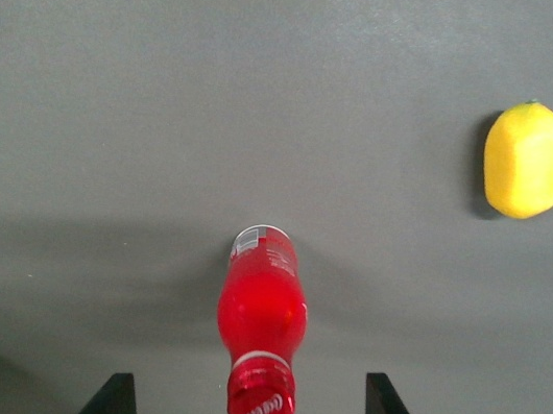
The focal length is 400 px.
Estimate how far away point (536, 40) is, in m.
0.290
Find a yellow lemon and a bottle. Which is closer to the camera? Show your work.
Yellow lemon: at (527, 163), depth ≈ 27.1 cm
Bottle: at (263, 307), depth ≈ 20.4 cm
Comparison: 20.4 < 27.1
Closer to the camera: bottle
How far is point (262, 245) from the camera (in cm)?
27.9
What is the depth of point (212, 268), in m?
0.335
